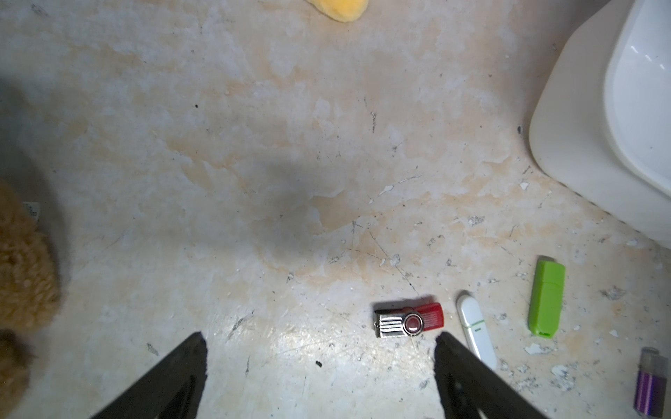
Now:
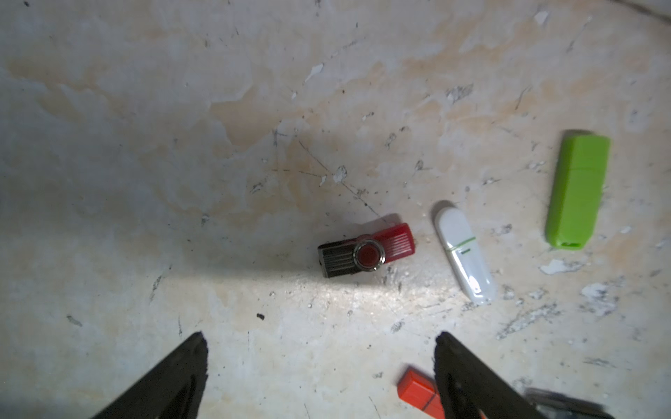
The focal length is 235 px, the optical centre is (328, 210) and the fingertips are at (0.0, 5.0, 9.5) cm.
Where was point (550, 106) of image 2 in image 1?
[529, 238]
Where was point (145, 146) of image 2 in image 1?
[257, 216]
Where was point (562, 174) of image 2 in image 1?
[538, 284]
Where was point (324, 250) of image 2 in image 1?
[380, 315]
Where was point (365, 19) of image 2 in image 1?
[422, 165]
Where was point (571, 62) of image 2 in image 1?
[541, 214]
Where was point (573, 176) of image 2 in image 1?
[544, 287]
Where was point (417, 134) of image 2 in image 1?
[448, 241]
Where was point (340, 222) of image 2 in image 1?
[391, 295]
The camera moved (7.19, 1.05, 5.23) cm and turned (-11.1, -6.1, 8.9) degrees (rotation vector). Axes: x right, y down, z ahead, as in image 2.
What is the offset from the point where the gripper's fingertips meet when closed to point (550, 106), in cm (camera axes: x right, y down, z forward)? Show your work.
Same point in image 1: (529, 238)
Lens distortion: small, but non-square pixels can throw off triangulation
Depth by eye ≈ 13.0 cm
Right of the camera ≈ 12.4 cm
Down from the camera ≈ -5.4 cm
Offset = (right, down, depth) − fingertips = (12.4, -5.4, 13.0) − (0.0, 5.0, 9.5) = (12.4, -10.4, 3.5) cm
Between the fingers? no
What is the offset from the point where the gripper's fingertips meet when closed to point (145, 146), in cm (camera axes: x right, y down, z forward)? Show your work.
Same point in image 1: (257, 216)
Lens distortion: small
Corrected for the turn = (257, 216) rotated by (11.1, 6.1, -8.9) degrees = (281, 180)
Shift in x = 281 − 145 = 136 px
Pixels from centre = 281 − 328 = -47 px
Depth = (focal length × move right − pixels from centre × move ahead) ÷ shift = (235 × 7.19 − (-47) × 5.23) ÷ 136 = (1689.65 − (-245.81)) ÷ 136 = 1935.46 ÷ 136 = 14.2 cm
Right of the camera ≈ -11.0 cm
Down from the camera ≈ -3.6 cm
Offset = (right, down, depth) − fingertips = (-11.0, -3.6, 14.2) − (0.0, 5.0, 9.5) = (-11.0, -8.6, 4.7) cm
Between the fingers? no
